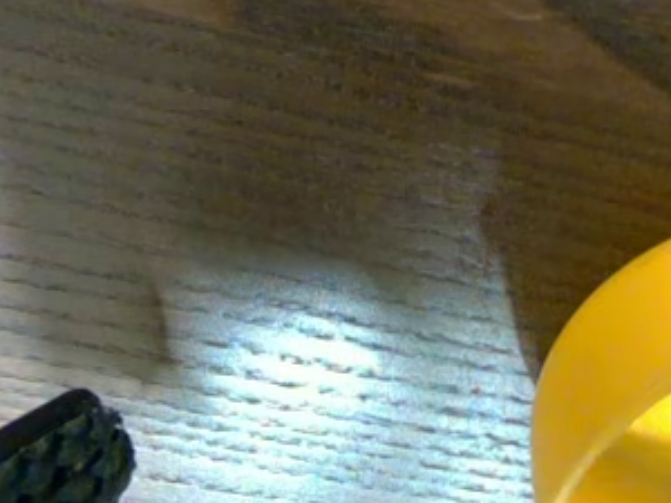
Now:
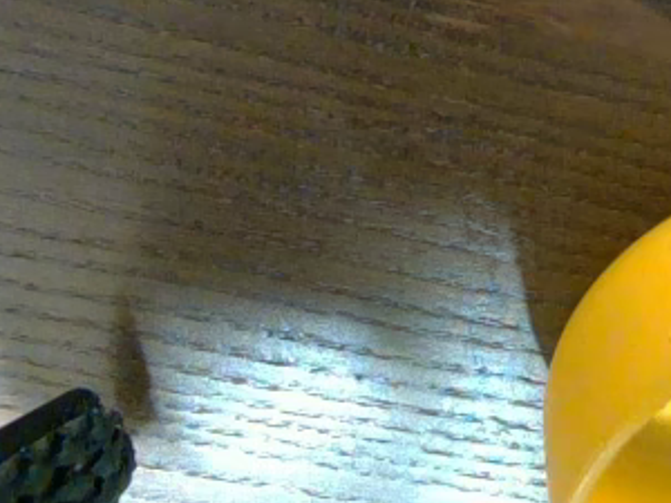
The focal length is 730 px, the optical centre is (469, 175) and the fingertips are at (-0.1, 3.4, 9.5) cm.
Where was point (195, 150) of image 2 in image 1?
[215, 193]
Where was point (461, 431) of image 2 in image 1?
[457, 447]
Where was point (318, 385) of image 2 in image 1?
[326, 405]
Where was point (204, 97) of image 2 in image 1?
[225, 146]
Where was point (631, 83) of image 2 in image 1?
[608, 132]
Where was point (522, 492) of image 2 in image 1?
out of view
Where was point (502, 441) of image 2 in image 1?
[494, 456]
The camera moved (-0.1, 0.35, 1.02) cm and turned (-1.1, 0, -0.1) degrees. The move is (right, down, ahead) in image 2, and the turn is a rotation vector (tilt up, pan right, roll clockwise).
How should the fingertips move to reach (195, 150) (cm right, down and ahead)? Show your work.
In image 1: (215, 193)
Lens distortion: small
Without the rotation = (215, 193) rotated by (1.1, 0, 0.1) degrees = (215, 179)
Parallax in y = 179 - 150 = 29 px
Pixels from centre = 179 - 175 = 4 px
Depth = (focal length · move down - pixels from centre · move ahead) / parallax = (730 · 0.35 - 4 · 1.02) / 29 = (255.5 - 4.08) / 29 = 251.42 / 29 = 8.7 cm
Right of the camera = (x - centre x) · depth / focal length = (195 - 469) · 8.7 / 730 = -3.3 cm
Down from the camera = (y - centre y) · depth / focal length = (150 - 175) · 8.7 / 730 = -0.3 cm
Offset = (right, down, depth) - fingertips = (-3.3, -0.3, 8.7) - (-0.1, 3.4, 9.5) = (-3.2, -3.7, -0.8) cm
If I closed now, would that point be between the fingertips? no
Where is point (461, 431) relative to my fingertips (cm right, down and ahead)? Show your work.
In image 1: (457, 447)
Lens distortion: small
Without the rotation = (457, 447) rotated by (1.1, 0, 0.1) degrees = (457, 431)
Parallax in x = 457 - 461 = -4 px, too small to triangulate
Depth ≈ 10.5 cm
Right of the camera = (x - centre x) · depth / focal length = (461 - 469) · 10.5 / 730 = -0.1 cm
Down from the camera = (y - centre y) · depth / focal length = (431 - 175) · 10.5 / 730 = 3.7 cm
Offset = (right, down, depth) - fingertips = (-0.1, 3.7, 10.5) - (-0.1, 3.4, 9.5) = (0.0, 0.3, 1.0) cm
If I closed now, would that point be between the fingertips? maybe
